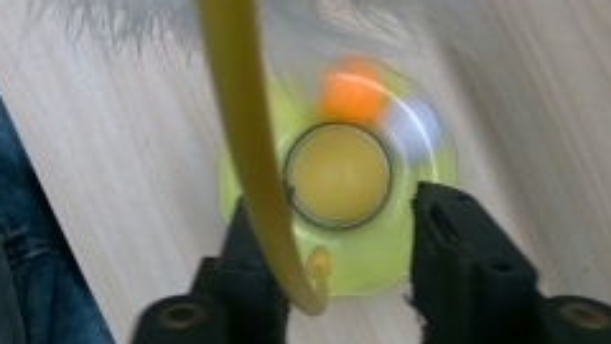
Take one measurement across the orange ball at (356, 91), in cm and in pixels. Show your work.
Real span ≈ 2.1 cm
Endpoints: (322, 91), (383, 91)
Span in the image = 383 - 322 = 61 px
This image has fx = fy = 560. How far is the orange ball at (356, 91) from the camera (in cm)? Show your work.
Distance = focal length · real span / span in the image = 560 · 2.1 / 61 = 19.3 cm
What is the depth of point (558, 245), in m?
0.244
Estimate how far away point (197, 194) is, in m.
0.245
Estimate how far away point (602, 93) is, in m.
0.243
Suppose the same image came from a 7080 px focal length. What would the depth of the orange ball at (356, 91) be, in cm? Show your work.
Distance = focal length · real span / span in the image = 7080 · 2.1 / 61 = 243.7 cm
